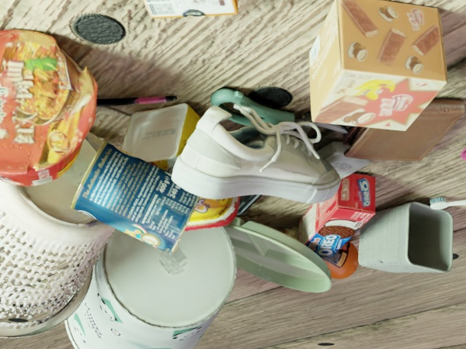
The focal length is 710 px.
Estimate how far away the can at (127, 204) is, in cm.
71.5
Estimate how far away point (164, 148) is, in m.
0.745
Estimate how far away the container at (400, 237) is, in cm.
104.5
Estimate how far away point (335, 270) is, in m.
1.113
